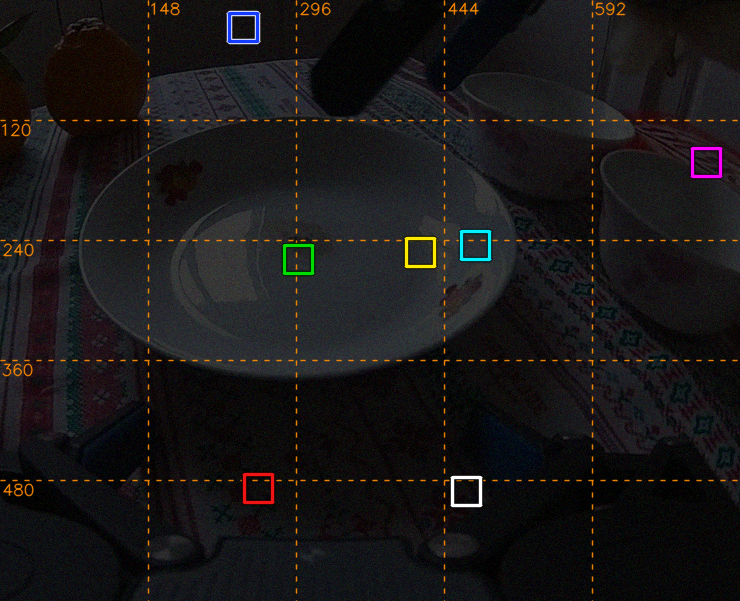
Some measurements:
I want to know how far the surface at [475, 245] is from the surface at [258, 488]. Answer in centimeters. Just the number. 12.9
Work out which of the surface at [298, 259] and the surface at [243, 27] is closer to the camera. surface at [298, 259]
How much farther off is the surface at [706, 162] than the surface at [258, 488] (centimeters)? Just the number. 26.6
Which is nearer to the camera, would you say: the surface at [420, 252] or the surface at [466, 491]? surface at [466, 491]
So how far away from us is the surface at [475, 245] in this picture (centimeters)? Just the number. 20.0
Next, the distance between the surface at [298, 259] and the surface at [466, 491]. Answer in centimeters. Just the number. 12.3
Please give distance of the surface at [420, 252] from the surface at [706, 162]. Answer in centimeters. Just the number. 39.8
